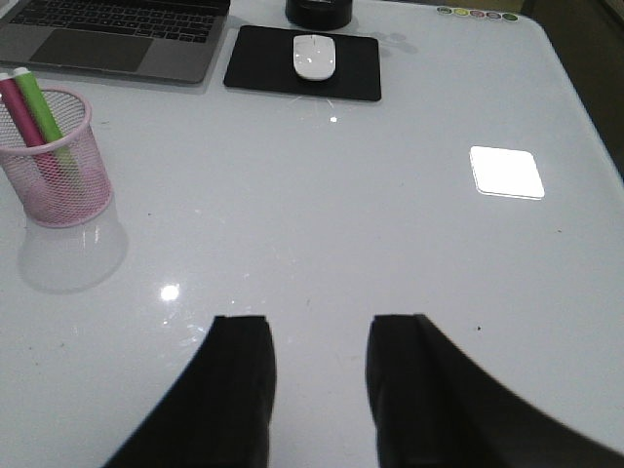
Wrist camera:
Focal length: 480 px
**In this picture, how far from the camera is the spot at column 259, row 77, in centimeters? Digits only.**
64.1

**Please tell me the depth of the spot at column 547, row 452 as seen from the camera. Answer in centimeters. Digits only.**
6.5

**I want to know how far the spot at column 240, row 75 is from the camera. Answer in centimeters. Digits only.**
63.9

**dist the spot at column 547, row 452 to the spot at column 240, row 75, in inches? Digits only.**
24.8

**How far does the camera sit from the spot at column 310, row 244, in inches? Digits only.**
18.3

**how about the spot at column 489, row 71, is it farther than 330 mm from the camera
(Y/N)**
Y.

